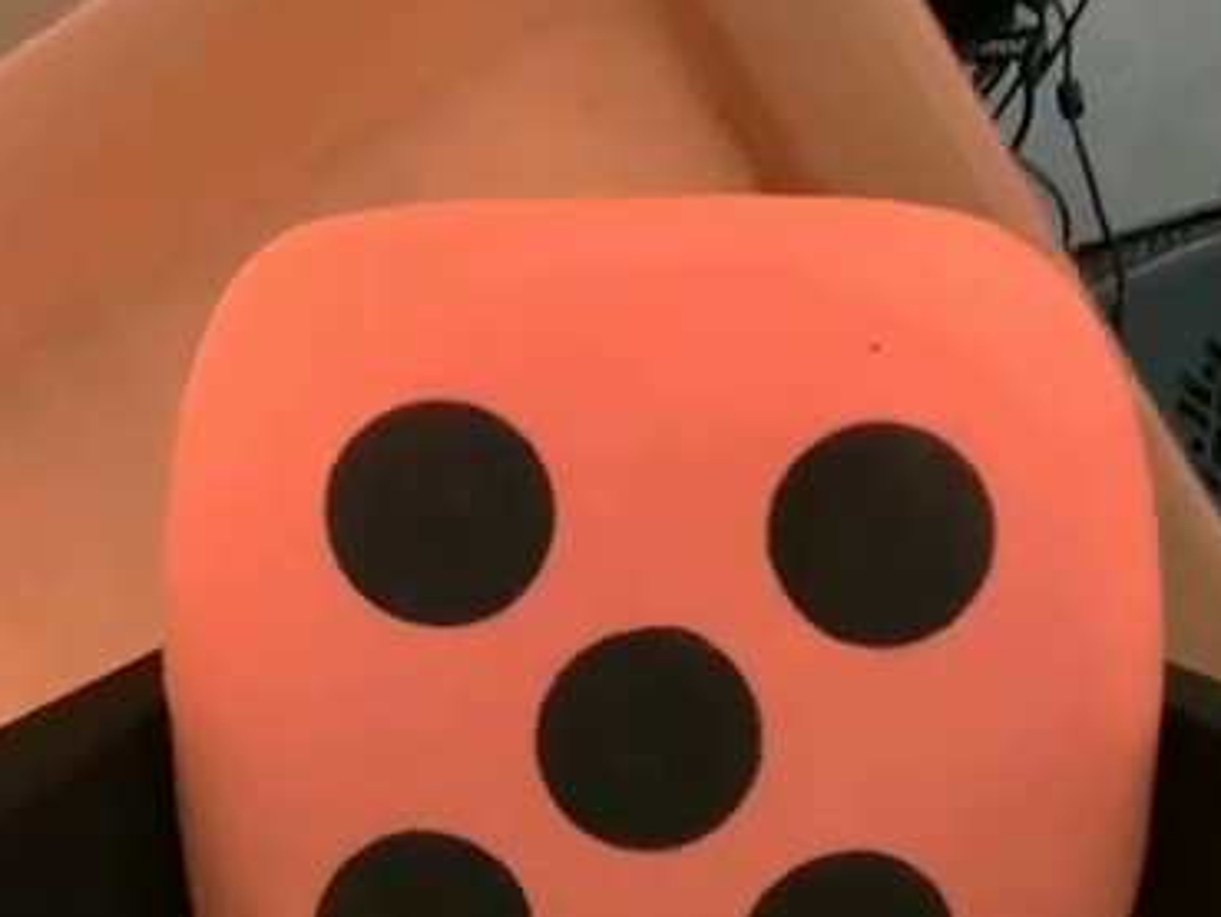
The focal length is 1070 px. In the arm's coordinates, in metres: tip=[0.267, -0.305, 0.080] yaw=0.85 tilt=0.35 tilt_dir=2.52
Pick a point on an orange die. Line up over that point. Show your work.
Orange die: pixel (660, 627)
Spot straight below the gripper: (630, 664)
Gap right in the picture ~ 0.001 m
Gap up in the picture ~ 0.008 m
Picture right, in the arm's axes = (cos(yaw), sin(yaw)) = (cos(0.85), sin(0.85)) = (0.660, 0.751)
Picture up, in the arm's axes = (-sin(yaw), cos(yaw)) = (-0.751, 0.660)
Move = gap right * picture right + gap up * picture up = 0.001 * (0.660, 0.751) + 0.008 * (-0.751, 0.660) = (-0.005, 0.006) m
New position = tip + move = (0.267, -0.305) + (-0.005, 0.006) = (0.262, -0.299) m
Length of the move = sqrt((-0.005)**2 + 0.006**2) = 0.008 m
Lined up before moving (within 0.02 m)? 0.008 < 0.02, so yes
